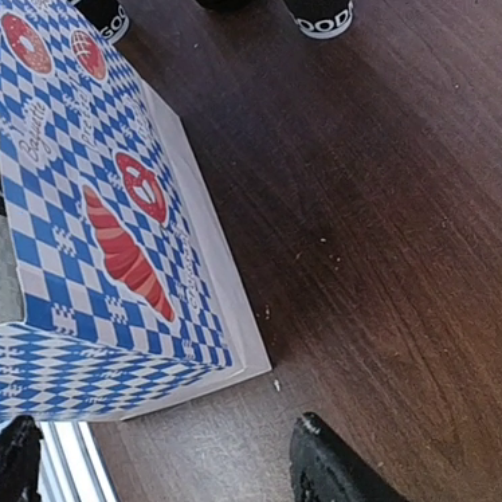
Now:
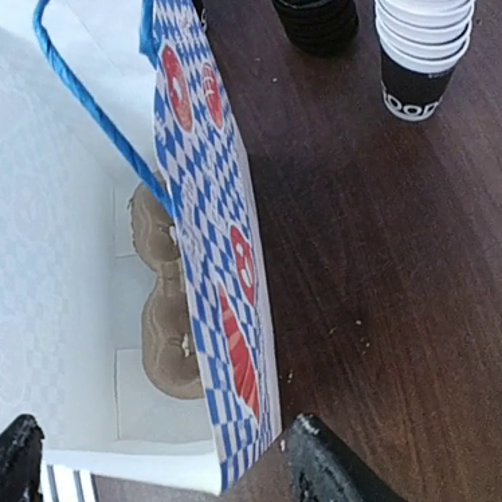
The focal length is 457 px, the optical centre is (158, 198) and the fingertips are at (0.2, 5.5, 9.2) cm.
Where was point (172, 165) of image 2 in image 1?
[10, 90]
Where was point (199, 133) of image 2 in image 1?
[62, 78]
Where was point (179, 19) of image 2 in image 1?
out of view
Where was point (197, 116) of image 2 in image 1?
[62, 66]
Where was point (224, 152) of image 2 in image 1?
[109, 97]
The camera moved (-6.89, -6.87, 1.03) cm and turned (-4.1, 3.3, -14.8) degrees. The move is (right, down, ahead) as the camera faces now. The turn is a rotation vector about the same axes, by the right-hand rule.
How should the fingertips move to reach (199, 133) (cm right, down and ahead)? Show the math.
In image 1: (62, 78)
Lens distortion: small
Without the rotation = (62, 78) rotated by (4.1, -3.3, 14.8) degrees = (71, 16)
Disparity in x = 71 − 199 = -128 px
Pixels from centre = 71 − 158 = -87 px
Depth = (focal length × move right − pixels from centre × move ahead) ÷ disparity = (457 × (-6.89) − (-87) × 1.03) ÷ (-128) = (-3148.73 − (-89.61)) ÷ (-128) = -3059.12 ÷ (-128) = 23.9 cm
Right of the camera = (x − centre x) × depth ÷ focal length = (199 − 158) × 23.9 ÷ 457 = 2.1 cm
Down from the camera = (y − centre y) × depth ÷ focal length = (133 − 198) × 23.9 ÷ 457 = -3.4 cm
Offset = (right, down, depth) − fingertips = (2.1, -3.4, 23.9) − (0.2, 5.5, 9.2) = (1.9, -8.9, 14.7) cm
Between the fingers? no
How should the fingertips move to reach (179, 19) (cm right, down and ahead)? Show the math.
In image 1: out of view, so can't triangulate
Depth by eye ≈ 25.1 cm
Right of the camera ≈ 1.2 cm
Down from the camera ≈ -10.4 cm
Offset = (right, down, depth) − fingertips = (1.2, -10.4, 25.1) − (0.2, 5.5, 9.2) = (1.0, -15.9, 15.9) cm
Between the fingers? no
